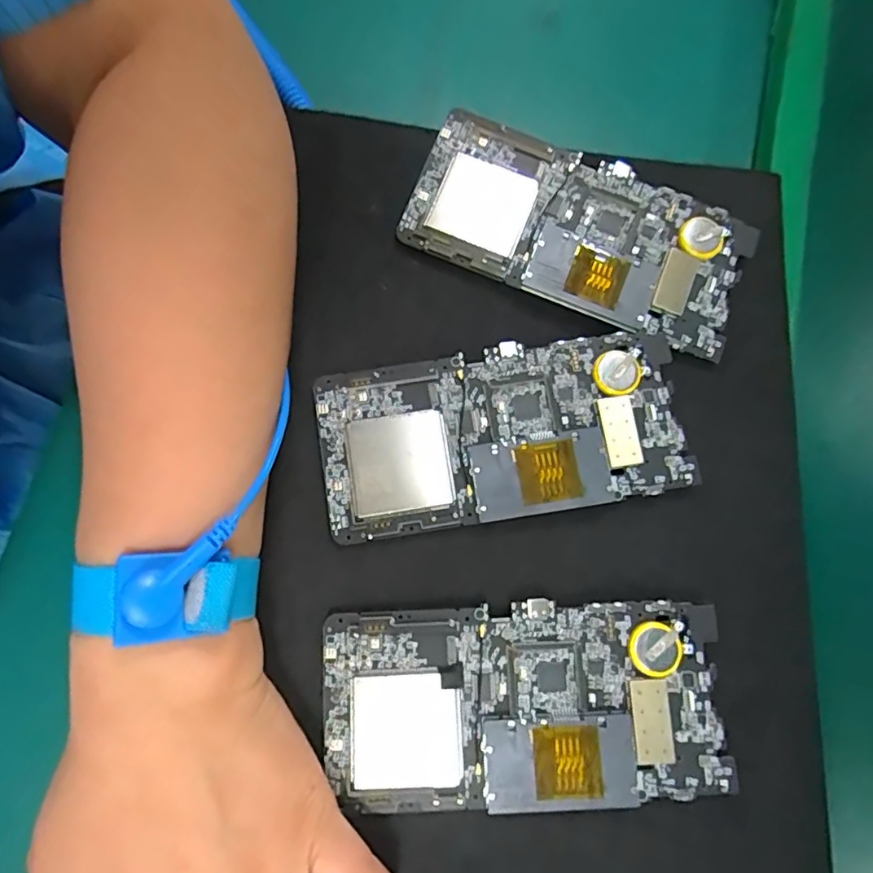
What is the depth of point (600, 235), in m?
0.245
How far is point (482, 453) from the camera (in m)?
0.229
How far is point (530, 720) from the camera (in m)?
0.209
